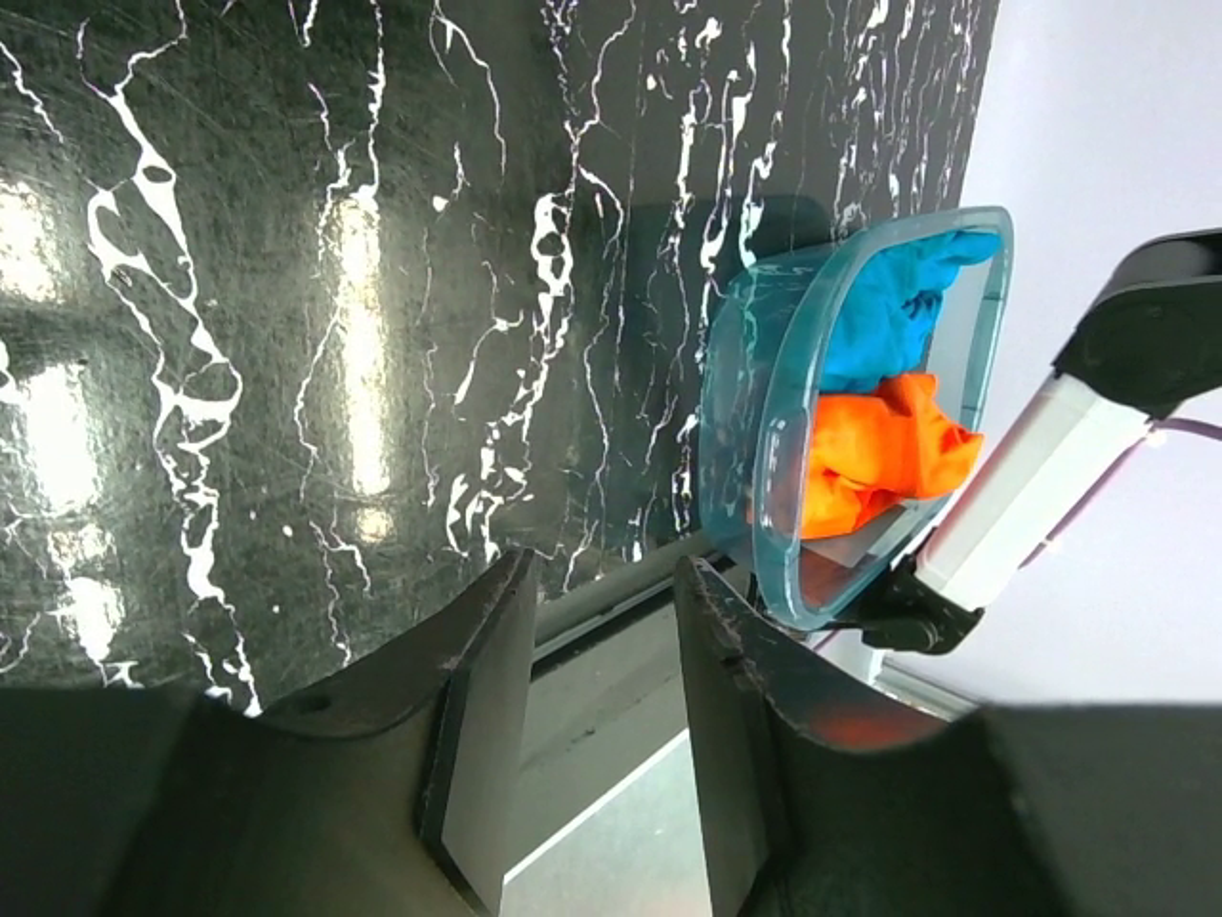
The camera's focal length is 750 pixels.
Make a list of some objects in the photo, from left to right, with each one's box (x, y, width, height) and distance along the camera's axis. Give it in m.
1. clear plastic container: [699, 206, 315, 424]; 0.427 m
2. orange cloth: [800, 373, 183, 168]; 0.540 m
3. blue cloth: [819, 231, 182, 163]; 0.500 m

